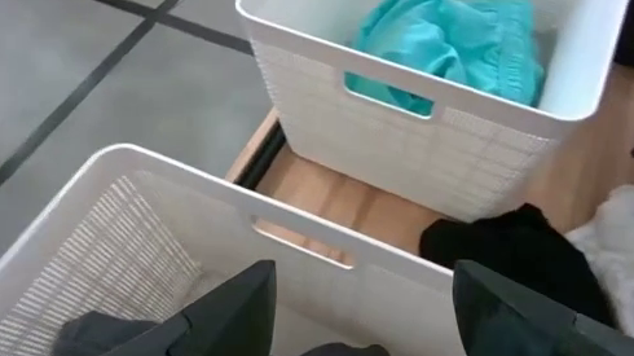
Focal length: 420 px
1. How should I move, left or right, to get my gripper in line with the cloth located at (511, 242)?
Right.
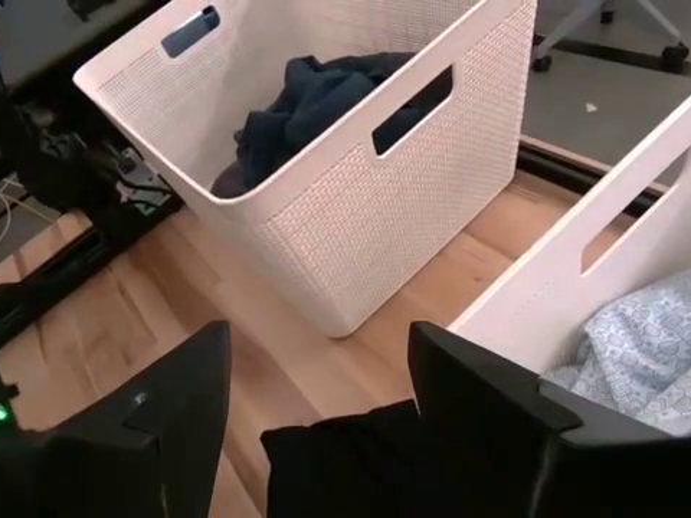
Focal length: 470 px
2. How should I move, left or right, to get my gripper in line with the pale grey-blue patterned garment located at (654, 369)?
Right.
